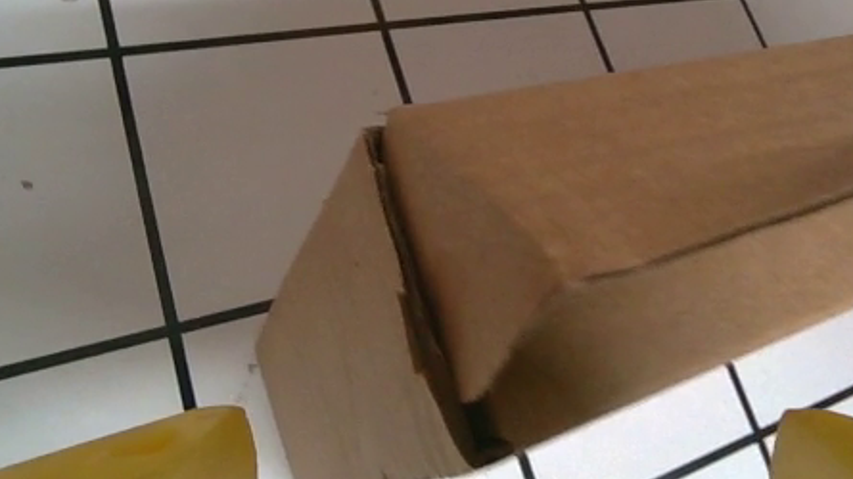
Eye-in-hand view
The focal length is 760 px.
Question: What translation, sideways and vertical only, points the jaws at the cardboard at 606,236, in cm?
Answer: Needs 1.0 centimeters right and 2.9 centimeters up to point at the cardboard at 606,236.

